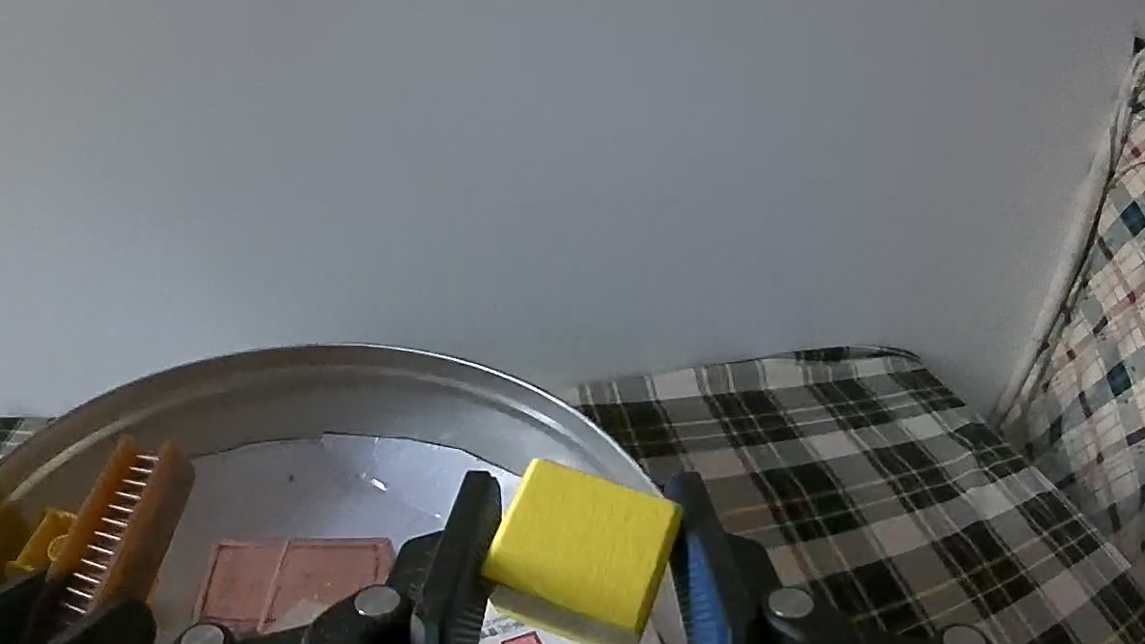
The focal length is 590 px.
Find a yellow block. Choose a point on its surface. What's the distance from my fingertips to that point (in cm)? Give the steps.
Where the fingertips would meet: at (581, 497), depth: about 12.9 cm
Yellow block: at (579, 548), depth: about 9.6 cm
Ahead = object depth - fingertip depth = 9.6 - 12.9 = -3.3 cm
Right of the fingertips: about -0.1 cm
Down from the fingertips: about 0.0 cm
Total distance = sqrt(ahead^2 + right^2 + down^2) = sqrt((-3.3)^2 + (-0.1)^2 + 0.0^2) = 3.3 cm
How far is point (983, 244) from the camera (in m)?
0.356
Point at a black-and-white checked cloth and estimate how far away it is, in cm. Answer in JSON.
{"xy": [879, 491], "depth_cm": 25.7}
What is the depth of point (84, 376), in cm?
27.4
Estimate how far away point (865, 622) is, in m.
0.189
